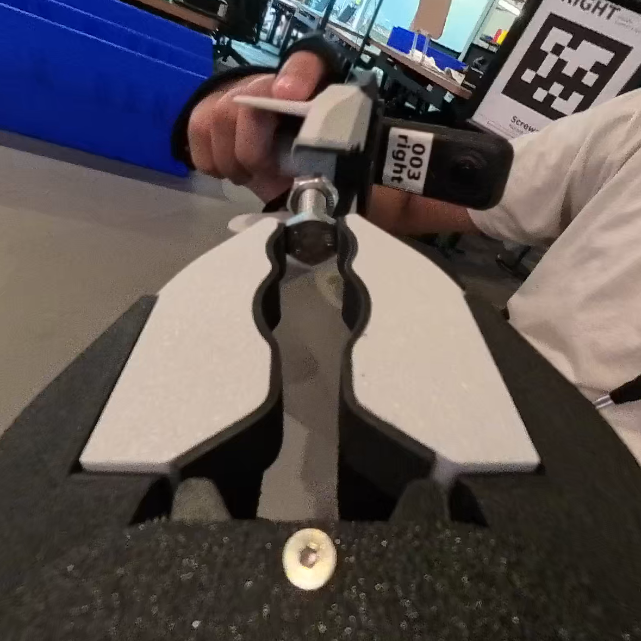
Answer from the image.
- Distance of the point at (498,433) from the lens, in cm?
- The distance between the lens and the point at (498,433) is 7.0 cm.
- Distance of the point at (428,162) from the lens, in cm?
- The distance between the lens and the point at (428,162) is 26.8 cm.
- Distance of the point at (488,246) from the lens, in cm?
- The distance between the lens and the point at (488,246) is 299.1 cm.
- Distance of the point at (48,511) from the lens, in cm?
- The distance between the lens and the point at (48,511) is 6.1 cm.
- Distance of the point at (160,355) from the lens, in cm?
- The distance between the lens and the point at (160,355) is 8.1 cm.
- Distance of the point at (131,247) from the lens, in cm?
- The distance between the lens and the point at (131,247) is 30.9 cm.
